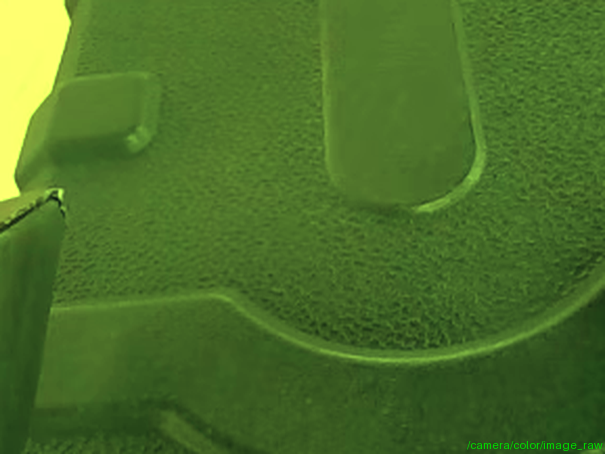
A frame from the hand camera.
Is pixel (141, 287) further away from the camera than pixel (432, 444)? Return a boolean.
True
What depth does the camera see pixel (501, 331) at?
Around 10.1 centimetres.
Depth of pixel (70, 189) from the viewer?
Around 13.4 centimetres.
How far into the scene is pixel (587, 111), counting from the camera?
Around 11.8 centimetres.
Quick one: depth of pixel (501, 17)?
Around 13.3 centimetres.
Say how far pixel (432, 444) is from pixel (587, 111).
Around 5.4 centimetres.
